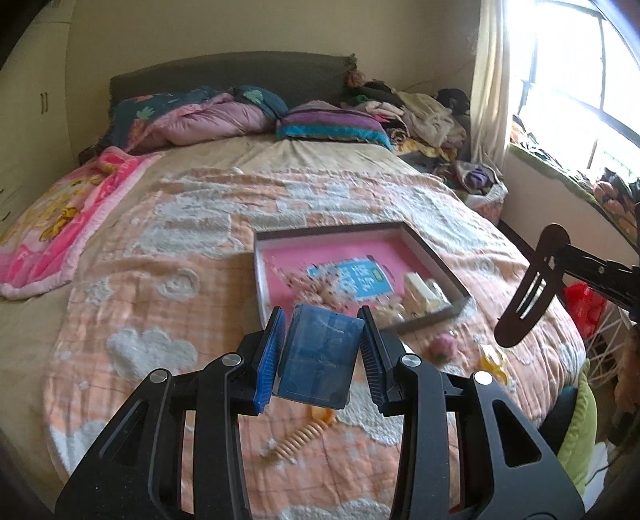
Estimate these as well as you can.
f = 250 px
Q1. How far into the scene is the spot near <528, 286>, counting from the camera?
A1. 133 millimeters

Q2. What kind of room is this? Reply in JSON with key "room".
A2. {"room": "bedroom"}

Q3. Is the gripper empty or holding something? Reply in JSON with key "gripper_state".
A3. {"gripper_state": "holding something"}

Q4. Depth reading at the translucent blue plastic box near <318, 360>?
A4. 91 millimeters

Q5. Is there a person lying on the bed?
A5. No, nobody is lying there.

